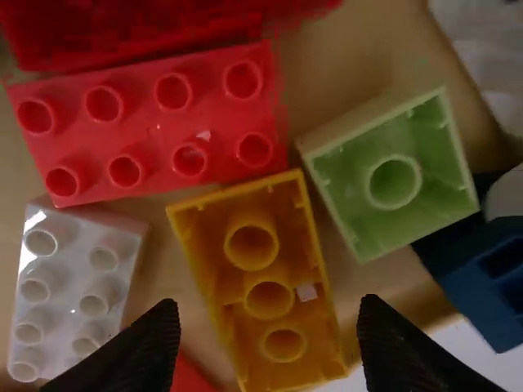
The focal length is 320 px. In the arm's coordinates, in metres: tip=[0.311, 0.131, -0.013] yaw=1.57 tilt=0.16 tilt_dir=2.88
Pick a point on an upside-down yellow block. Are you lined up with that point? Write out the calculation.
Upside-down yellow block: at (279, 297)
Where the gripper would land: (269, 314)
Gap right in the picture ~ 0.002 m
Gap up in the picture ~ 0.009 m
Picture right, in the arm's axes = (cos(yaw), sin(yaw)) = (cos(1.57), sin(1.57)) = (0.001, 1.000)
Picture up, in the arm's axes = (-sin(yaw), cos(yaw)) = (-1.000, 0.001)
Move = gap right * picture right + gap up * picture up = 0.002 * (0.001, 1.000) + 0.009 * (-1.000, 0.001) = (-0.009, 0.002) m
Goal = tip + move = (0.311, 0.131) + (-0.009, 0.002) = (0.302, 0.133) m
Distance to move = sqrt((-0.009)**2 + 0.002**2) = 0.009 m
Lined up (within 0.02 m)? 0.009 < 0.02, so yes
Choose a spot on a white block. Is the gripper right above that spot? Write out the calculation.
White block: at (69, 285)
Where the gripper would land: (269, 314)
Gap right in the picture ~ -0.060 m
Gap up in the picture ~ 0.009 m
Picture right, in the arm's axes = (cos(yaw), sin(yaw)) = (cos(1.57), sin(1.57)) = (0.001, 1.000)
Picture up, in the arm's axes = (-sin(yaw), cos(yaw)) = (-1.000, 0.001)
Move = gap right * picture right + gap up * picture up = -0.060 * (0.001, 1.000) + 0.009 * (-1.000, 0.001) = (-0.009, -0.060) m
Goal = tip + move = (0.311, 0.131) + (-0.009, -0.060) = (0.302, 0.071) m
Distance to move = sqrt((-0.009)**2 + (-0.060)**2) = 0.061 m
Lined up (within 0.02 m)? 0.061 >= 0.02, so no
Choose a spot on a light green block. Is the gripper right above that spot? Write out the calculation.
Light green block: at (394, 175)
Where the gripper would land: (269, 314)
Gap right in the picture ~ 0.030 m
Gap up in the picture ~ 0.043 m
Picture right, in the arm's axes = (cos(yaw), sin(yaw)) = (cos(1.57), sin(1.57)) = (0.001, 1.000)
Picture up, in the arm's axes = (-sin(yaw), cos(yaw)) = (-1.000, 0.001)
Move = gap right * picture right + gap up * picture up = 0.030 * (0.001, 1.000) + 0.043 * (-1.000, 0.001) = (-0.043, 0.030) m
Goal = tip + move = (0.311, 0.131) + (-0.043, 0.030) = (0.268, 0.161) m
Distance to move = sqrt((-0.043)**2 + 0.030**2) = 0.052 m
Lined up (within 0.02 m)? 0.052 >= 0.02, so no
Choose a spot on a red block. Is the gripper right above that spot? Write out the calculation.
Red block: at (156, 123)
Where the gripper would land: (269, 314)
Gap right in the picture ~ -0.028 m
Gap up in the picture ~ 0.056 m
Picture right, in the arm's axes = (cos(yaw), sin(yaw)) = (cos(1.57), sin(1.57)) = (0.001, 1.000)
Picture up, in the arm's axes = (-sin(yaw), cos(yaw)) = (-1.000, 0.001)
Move = gap right * picture right + gap up * picture up = -0.028 * (0.001, 1.000) + 0.056 * (-1.000, 0.001) = (-0.056, -0.028) m
Goal = tip + move = (0.311, 0.131) + (-0.056, -0.028) = (0.255, 0.103) m
Distance to move = sqrt((-0.056)**2 + (-0.028)**2) = 0.063 m
Lined up (within 0.02 m)? 0.063 >= 0.02, so no
